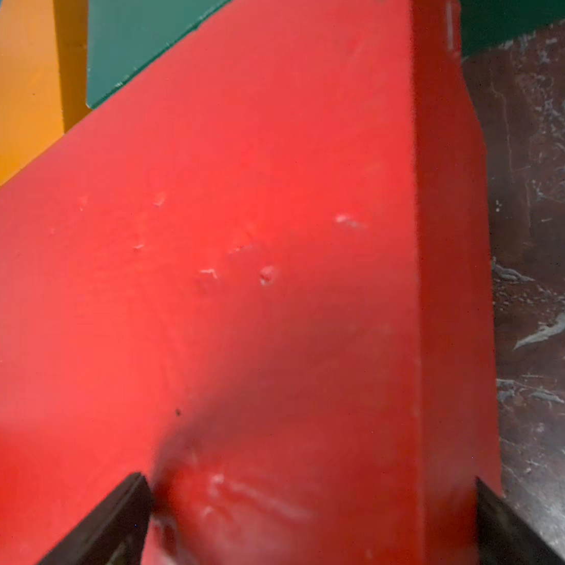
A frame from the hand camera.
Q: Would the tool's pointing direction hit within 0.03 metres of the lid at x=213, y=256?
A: Nope
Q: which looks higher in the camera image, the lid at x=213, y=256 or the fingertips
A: The lid at x=213, y=256
